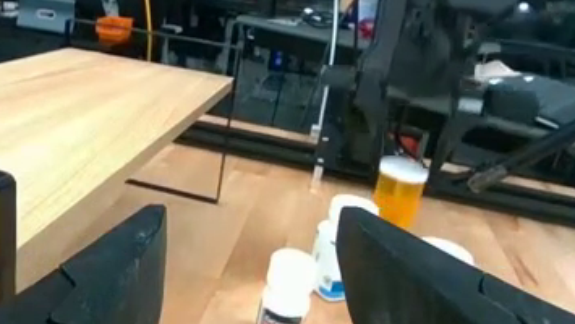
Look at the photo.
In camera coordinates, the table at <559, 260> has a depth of 63.2 cm.
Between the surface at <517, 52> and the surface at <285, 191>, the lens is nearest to the surface at <285, 191>.
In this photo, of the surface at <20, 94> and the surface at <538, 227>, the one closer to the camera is the surface at <20, 94>.
